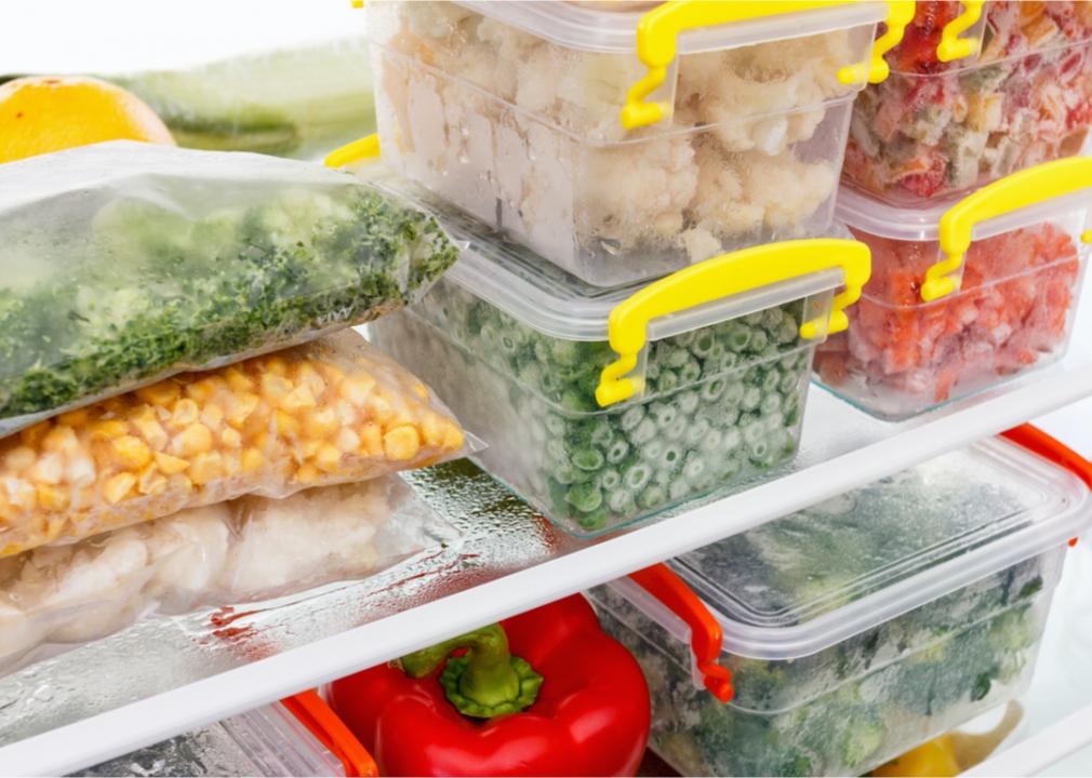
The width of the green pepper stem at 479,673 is 29mm.
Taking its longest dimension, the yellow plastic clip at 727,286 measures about 71mm.
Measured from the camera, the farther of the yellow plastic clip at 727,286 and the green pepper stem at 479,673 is the green pepper stem.
